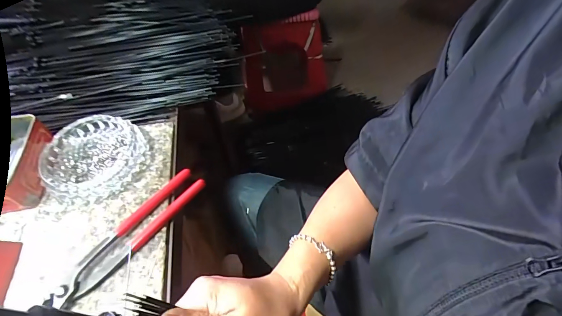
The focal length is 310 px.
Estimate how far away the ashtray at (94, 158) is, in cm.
40.1
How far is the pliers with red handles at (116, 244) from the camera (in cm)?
35.0
